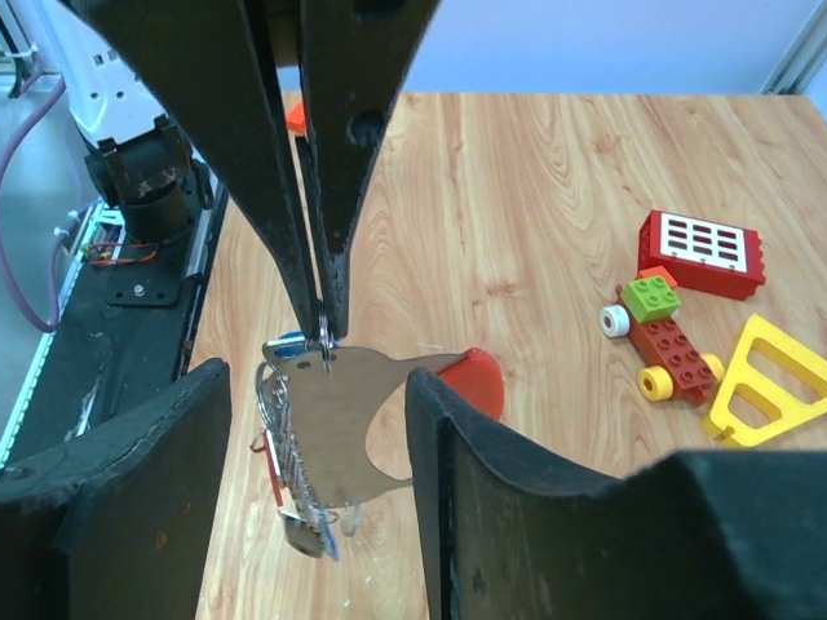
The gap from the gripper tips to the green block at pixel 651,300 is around 41.3 centimetres.
